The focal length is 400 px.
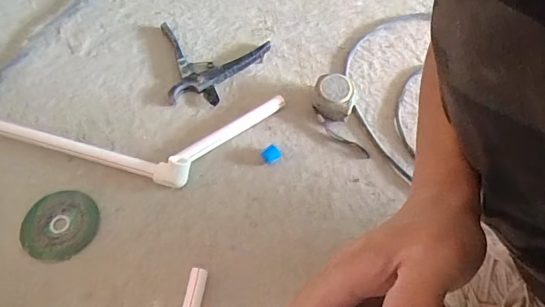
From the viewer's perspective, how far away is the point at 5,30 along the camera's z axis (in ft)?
2.178

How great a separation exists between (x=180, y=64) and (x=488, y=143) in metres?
0.513

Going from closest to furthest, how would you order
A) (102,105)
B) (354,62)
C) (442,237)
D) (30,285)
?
(442,237) → (30,285) → (102,105) → (354,62)

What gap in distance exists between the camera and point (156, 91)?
0.631 m

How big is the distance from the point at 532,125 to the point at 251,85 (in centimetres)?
50.1

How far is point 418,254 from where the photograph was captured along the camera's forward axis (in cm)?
20.7

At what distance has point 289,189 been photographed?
1.833ft

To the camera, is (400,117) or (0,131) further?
(400,117)

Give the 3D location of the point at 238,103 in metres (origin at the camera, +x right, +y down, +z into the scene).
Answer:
(-0.053, -0.078, 0.621)

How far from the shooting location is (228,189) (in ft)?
1.815

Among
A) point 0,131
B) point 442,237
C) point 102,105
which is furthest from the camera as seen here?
point 102,105

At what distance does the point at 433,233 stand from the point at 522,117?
7.5 cm

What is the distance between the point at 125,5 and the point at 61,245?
426 millimetres

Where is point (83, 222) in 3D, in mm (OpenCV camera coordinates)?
(-245, 89, 515)

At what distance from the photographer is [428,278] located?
0.655ft

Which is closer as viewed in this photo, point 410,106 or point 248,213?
point 248,213

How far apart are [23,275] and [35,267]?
0.046ft

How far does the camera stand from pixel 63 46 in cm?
64.6

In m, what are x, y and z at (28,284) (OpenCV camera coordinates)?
(-0.289, 0.156, 0.471)

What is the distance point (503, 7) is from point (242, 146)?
45.5cm

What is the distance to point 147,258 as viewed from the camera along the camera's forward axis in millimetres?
502

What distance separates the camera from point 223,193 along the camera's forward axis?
55.0 cm
